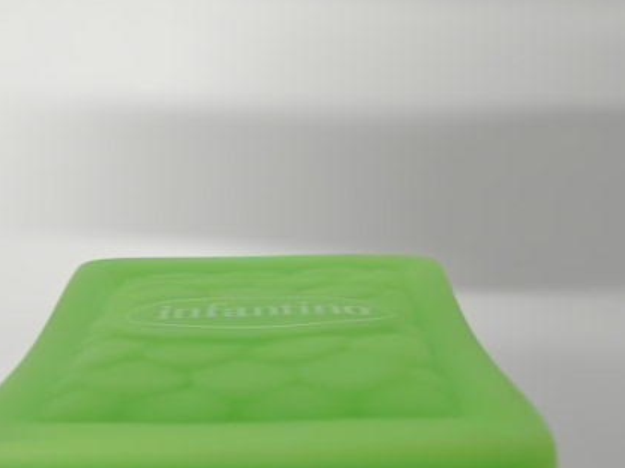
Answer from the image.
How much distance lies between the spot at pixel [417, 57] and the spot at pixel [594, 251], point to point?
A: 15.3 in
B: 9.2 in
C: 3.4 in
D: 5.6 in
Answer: C
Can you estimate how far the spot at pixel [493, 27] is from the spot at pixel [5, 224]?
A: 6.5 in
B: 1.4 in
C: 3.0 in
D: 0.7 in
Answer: A
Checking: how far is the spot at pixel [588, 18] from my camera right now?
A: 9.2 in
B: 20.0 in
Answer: A
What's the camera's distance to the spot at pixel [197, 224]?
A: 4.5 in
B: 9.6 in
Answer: B
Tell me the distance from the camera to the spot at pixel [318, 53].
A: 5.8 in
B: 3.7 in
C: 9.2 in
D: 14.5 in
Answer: C
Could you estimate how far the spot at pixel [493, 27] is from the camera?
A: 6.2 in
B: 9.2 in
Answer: B
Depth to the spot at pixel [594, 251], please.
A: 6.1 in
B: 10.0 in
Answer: B
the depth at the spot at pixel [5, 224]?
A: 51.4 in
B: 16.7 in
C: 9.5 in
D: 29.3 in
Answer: C
